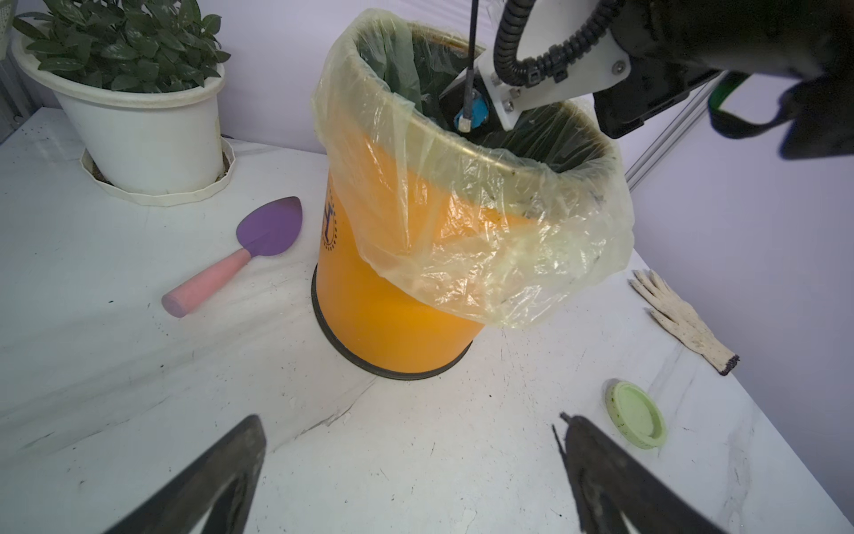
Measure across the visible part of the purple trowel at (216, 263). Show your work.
Actual size: about 19.7 cm
Edges: (161, 300), (301, 209)
Size in the image = sqrt((301 - 161)^2 + (300 - 209)^2) = 167 px
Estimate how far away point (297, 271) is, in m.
0.388
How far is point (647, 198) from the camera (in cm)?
75.2
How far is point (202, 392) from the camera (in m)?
0.278
